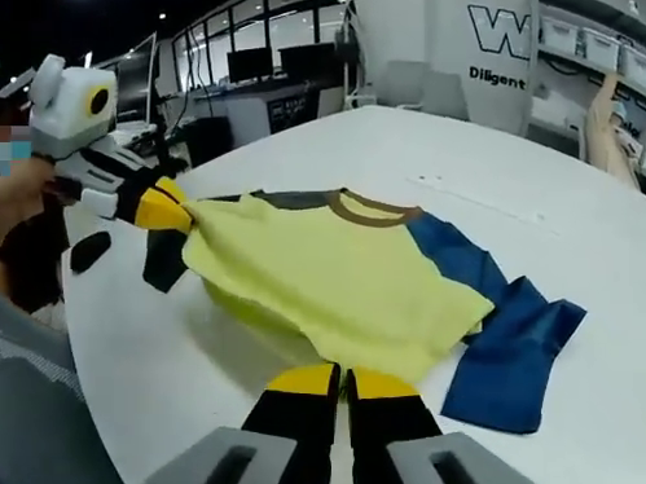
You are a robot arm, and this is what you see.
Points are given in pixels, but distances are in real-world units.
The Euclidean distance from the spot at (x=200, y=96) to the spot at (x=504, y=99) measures 293 cm.
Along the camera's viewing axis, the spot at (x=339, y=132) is 72 cm out.
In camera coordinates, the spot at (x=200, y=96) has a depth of 233 cm.
